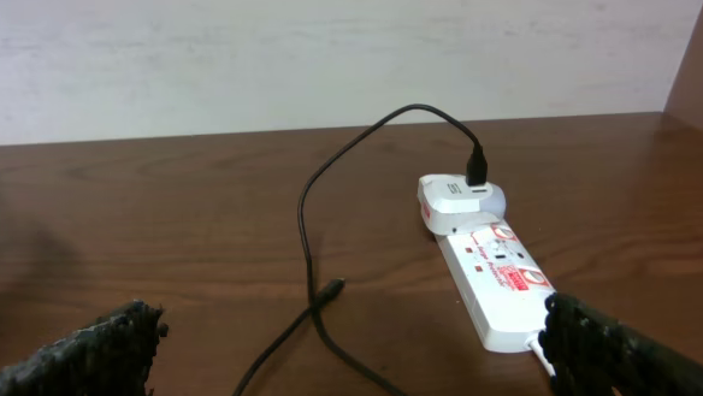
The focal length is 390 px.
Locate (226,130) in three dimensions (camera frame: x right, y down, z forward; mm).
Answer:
(-193, -104, 598)

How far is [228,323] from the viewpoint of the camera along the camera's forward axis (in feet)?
0.986

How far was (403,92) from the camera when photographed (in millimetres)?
592

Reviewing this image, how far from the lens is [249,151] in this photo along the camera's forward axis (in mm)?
557

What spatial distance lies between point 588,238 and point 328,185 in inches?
10.85

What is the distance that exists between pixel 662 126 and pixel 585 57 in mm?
153

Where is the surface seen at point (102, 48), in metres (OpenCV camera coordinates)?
(-0.337, -0.203, 0.516)

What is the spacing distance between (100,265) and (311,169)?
0.256 m

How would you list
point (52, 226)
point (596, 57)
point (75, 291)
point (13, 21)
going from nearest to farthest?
point (75, 291), point (52, 226), point (13, 21), point (596, 57)

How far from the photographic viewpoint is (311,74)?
1.855ft

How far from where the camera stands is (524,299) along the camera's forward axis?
11.04 inches

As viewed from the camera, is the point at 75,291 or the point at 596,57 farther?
the point at 596,57

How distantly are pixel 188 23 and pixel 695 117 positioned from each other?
2.395ft

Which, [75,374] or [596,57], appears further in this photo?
[596,57]

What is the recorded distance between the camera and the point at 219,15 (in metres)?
0.510

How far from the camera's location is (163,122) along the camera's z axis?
579mm

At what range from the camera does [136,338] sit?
0.085 meters
